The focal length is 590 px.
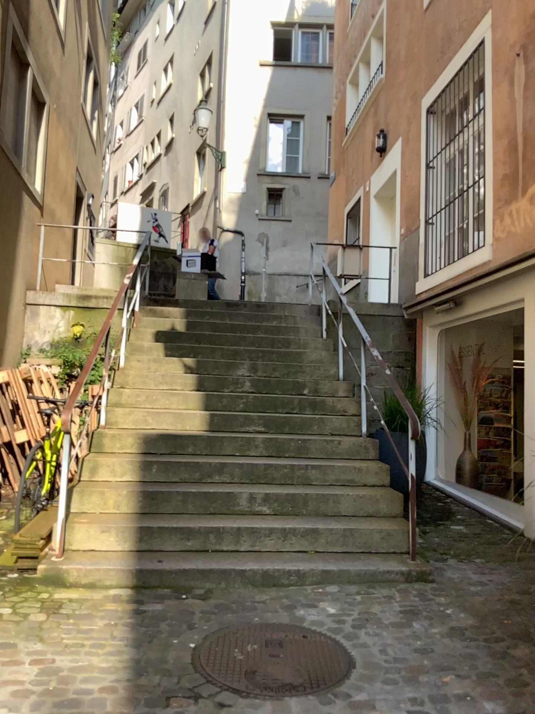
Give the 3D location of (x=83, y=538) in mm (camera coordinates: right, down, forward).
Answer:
(-1178, 1166, 3766)

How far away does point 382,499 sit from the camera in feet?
14.3

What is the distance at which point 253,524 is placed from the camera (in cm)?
402

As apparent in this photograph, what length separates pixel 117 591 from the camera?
130 inches

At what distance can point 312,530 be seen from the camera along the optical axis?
13.2 feet

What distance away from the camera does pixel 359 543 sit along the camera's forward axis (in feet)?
12.9

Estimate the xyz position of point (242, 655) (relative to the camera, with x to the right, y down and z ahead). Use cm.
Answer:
(-12, 135, 267)

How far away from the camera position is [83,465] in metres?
4.52

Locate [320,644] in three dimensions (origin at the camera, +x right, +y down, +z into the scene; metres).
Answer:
(0.24, 1.36, 2.79)

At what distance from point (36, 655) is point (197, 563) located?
1180mm

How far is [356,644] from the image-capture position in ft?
9.26

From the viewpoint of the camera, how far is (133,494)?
4.21 meters

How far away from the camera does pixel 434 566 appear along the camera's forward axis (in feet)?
12.7

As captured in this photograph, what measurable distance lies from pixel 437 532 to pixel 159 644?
263 cm

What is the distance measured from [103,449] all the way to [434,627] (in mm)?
2881
